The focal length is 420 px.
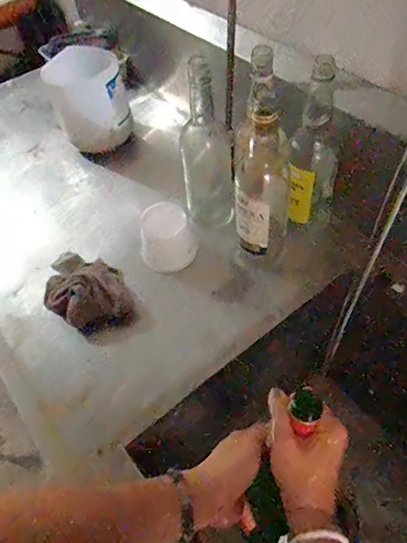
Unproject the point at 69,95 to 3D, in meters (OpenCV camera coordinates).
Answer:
(-0.290, -0.381, 0.908)

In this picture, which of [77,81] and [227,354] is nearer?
[227,354]

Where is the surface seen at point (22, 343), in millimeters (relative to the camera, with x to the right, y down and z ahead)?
(-285, 113, 659)

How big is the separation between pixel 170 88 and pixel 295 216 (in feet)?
2.055

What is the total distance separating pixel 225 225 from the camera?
30.65 inches

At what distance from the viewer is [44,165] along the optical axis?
0.930m

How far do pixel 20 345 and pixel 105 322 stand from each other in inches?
5.36

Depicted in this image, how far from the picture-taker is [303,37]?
667 millimetres

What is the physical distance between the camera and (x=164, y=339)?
25.08 inches

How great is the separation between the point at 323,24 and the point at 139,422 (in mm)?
652

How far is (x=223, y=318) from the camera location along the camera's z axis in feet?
2.104

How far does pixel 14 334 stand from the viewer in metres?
0.669

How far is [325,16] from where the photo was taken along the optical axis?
645 millimetres

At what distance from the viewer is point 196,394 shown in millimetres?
587

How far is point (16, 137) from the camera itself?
38.47 inches

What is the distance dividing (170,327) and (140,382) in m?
0.095

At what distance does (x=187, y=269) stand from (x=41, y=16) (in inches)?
48.15

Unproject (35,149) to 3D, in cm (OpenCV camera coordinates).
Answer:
(-38.3, -27.8, 95.7)

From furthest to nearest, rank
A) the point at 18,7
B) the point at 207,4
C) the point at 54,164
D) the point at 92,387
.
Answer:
1. the point at 18,7
2. the point at 54,164
3. the point at 207,4
4. the point at 92,387

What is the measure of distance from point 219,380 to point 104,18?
105.3 cm

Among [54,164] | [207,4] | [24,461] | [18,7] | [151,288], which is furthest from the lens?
[18,7]

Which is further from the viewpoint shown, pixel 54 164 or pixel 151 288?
pixel 54 164

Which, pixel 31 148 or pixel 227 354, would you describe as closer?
pixel 227 354
